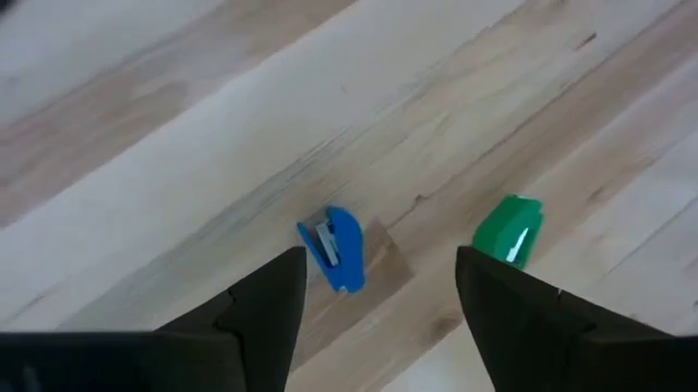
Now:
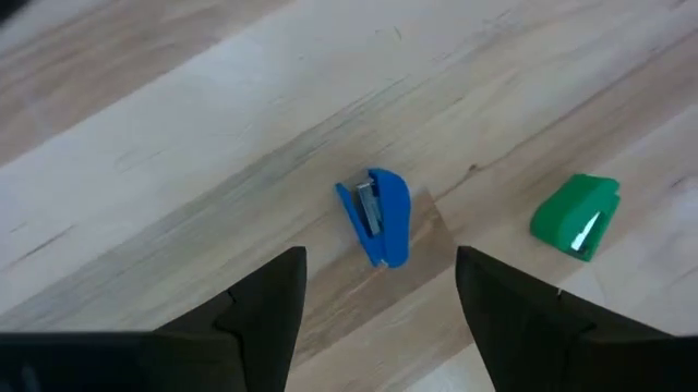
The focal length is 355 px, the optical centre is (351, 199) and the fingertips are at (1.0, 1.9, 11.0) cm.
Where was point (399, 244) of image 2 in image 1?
[356, 272]
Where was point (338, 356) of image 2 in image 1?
[314, 370]
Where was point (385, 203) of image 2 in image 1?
[340, 239]
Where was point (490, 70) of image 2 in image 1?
[426, 113]
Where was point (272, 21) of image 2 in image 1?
[235, 87]
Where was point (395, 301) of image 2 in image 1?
[358, 320]
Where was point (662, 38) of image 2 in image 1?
[570, 75]
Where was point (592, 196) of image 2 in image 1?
[521, 215]
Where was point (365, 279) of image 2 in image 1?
[330, 303]
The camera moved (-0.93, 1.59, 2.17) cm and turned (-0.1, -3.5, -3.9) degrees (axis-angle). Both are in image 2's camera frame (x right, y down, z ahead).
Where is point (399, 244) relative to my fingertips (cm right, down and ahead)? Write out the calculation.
In image 1: (356, 272)
Lens distortion: small
Without the rotation = (356, 272) rotated by (0.1, 3.5, 3.9) degrees = (373, 272)
Disparity in y = 272 - 244 = 28 px
Pixels from centre = 272 - 199 = 73 px
Depth = (focal length × move down - pixels from centre × move ahead) / disparity = (355 × 1.59 - 73 × 2.17) / 28 = (564.45 - 158.41) / 28 = 406.04 / 28 = 14.5 cm
Right of the camera = (x - centre x) × depth / focal length = (399 - 351) × 14.5 / 355 = 2.0 cm
Down from the camera = (y - centre y) × depth / focal length = (244 - 199) × 14.5 / 355 = 1.8 cm
Offset = (right, down, depth) - fingertips = (2.0, 1.8, 14.5) - (1.0, 1.9, 11.0) = (1.0, -0.1, 3.5) cm
Between the fingers? no
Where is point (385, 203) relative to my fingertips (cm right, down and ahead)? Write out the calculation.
In image 1: (340, 239)
Lens distortion: small
Without the rotation = (340, 239) rotated by (0.1, 3.5, 3.9) degrees = (359, 238)
Disparity in y = 238 - 203 = 35 px
Pixels from centre = 238 - 199 = 39 px
Depth = (focal length × move down - pixels from centre × move ahead) / disparity = (355 × 1.59 - 39 × 2.17) / 35 = (564.45 - 84.63) / 35 = 479.82 / 35 = 13.7 cm
Right of the camera = (x - centre x) × depth / focal length = (385 - 351) × 13.7 / 355 = 1.3 cm
Down from the camera = (y - centre y) × depth / focal length = (203 - 199) × 13.7 / 355 = 0.2 cm
Offset = (right, down, depth) - fingertips = (1.3, 0.2, 13.7) - (1.0, 1.9, 11.0) = (0.3, -1.7, 2.7) cm
Between the fingers? no
